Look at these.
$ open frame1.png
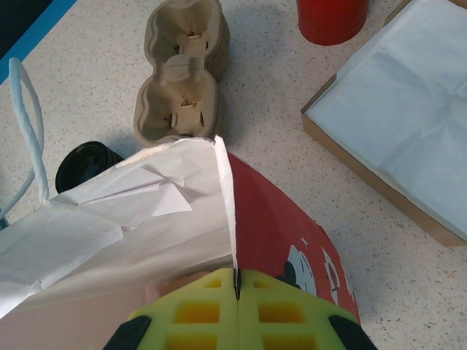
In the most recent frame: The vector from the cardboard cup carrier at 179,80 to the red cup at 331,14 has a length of 20.2 cm.
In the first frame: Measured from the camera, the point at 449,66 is 29.7 cm away.
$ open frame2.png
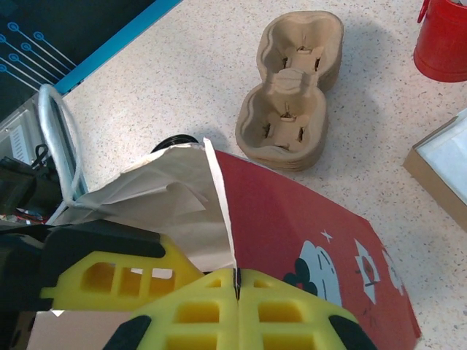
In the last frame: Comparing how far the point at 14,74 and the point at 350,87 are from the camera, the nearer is the point at 350,87.
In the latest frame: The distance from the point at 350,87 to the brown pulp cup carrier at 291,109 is 11.2 cm.
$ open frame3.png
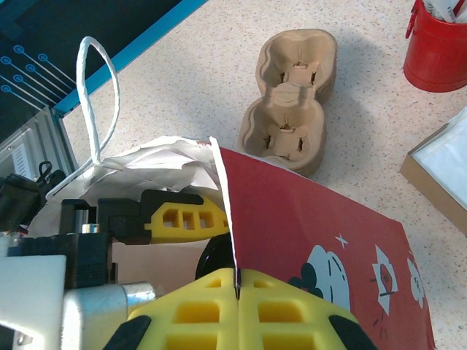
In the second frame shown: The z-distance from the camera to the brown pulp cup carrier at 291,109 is 37.6 cm.
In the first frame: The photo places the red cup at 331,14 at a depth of 34.2 cm.
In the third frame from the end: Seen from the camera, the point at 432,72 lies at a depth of 30.2 cm.
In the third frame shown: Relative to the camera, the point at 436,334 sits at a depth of 30.3 cm.
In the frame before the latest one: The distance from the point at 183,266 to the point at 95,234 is 3.6 cm.
